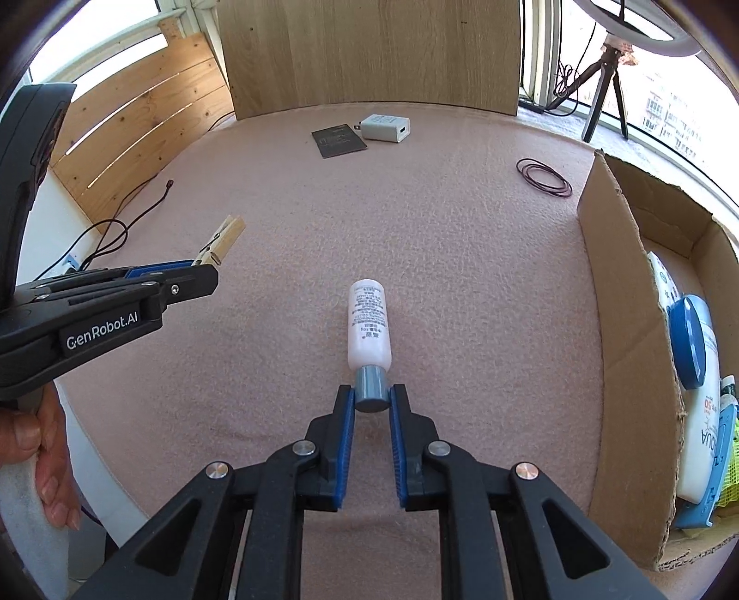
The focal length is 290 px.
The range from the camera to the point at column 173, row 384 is 16.0 cm.
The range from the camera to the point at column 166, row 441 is 13.9 cm.
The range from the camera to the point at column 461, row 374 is 14.1 cm.
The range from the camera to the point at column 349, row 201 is 22.4 cm.
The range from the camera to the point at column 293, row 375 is 15.3 cm.
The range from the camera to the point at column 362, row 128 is 27.4 cm.
